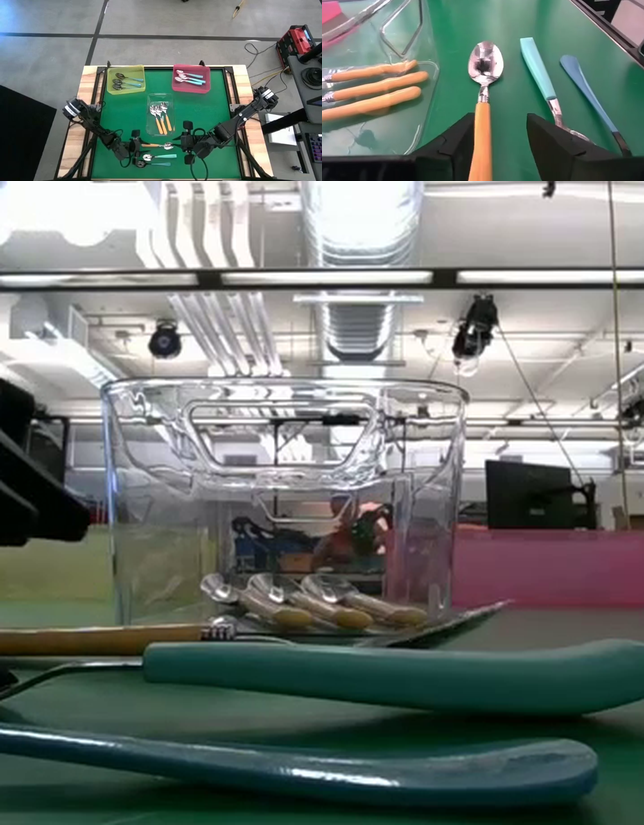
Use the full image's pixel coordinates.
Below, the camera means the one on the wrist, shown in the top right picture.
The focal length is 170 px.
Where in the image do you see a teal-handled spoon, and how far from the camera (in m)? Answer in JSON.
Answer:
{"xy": [543, 78], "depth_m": 0.174}

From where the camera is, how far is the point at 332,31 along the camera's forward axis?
1.123 ft

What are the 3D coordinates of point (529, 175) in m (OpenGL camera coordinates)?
(0.033, -0.060, -0.121)

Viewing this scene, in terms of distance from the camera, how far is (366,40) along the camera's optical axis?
0.303m

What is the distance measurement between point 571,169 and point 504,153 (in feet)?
0.259

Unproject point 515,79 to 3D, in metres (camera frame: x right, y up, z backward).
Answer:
(0.037, 0.013, -0.196)

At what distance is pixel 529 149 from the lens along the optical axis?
13.5 centimetres

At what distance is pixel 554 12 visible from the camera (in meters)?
0.319

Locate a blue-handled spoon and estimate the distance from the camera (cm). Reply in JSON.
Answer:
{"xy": [588, 91], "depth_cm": 16.6}

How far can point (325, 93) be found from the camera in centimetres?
19.4

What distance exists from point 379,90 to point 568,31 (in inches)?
10.73

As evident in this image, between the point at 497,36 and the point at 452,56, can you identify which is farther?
the point at 497,36

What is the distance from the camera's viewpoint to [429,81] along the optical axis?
205 millimetres

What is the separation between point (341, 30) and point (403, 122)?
0.311m

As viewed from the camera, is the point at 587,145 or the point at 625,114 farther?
the point at 625,114

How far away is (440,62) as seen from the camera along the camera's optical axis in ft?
0.762

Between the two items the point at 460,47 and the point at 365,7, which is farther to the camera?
the point at 365,7

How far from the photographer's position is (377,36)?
1.017 ft

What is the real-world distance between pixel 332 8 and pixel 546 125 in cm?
52.7
